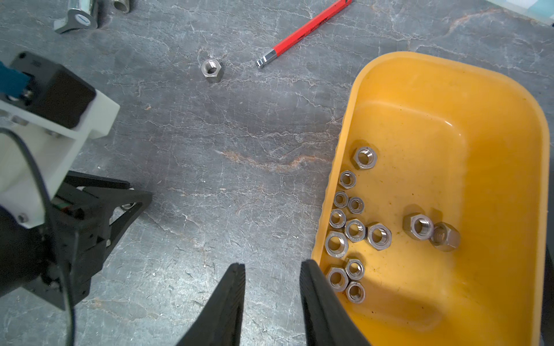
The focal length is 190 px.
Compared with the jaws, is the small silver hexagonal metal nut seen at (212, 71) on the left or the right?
left
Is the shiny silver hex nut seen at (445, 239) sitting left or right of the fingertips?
right
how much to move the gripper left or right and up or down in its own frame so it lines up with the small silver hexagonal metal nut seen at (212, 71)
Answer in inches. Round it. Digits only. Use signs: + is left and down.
3, -3
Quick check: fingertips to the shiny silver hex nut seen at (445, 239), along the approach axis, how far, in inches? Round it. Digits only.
3
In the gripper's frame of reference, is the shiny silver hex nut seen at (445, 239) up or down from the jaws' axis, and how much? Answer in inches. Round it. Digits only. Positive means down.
2
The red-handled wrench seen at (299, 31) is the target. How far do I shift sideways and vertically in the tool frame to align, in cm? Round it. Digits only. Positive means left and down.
-3, -13
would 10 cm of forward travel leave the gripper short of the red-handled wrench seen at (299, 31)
yes
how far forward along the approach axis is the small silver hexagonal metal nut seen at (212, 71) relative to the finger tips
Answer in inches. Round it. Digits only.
9
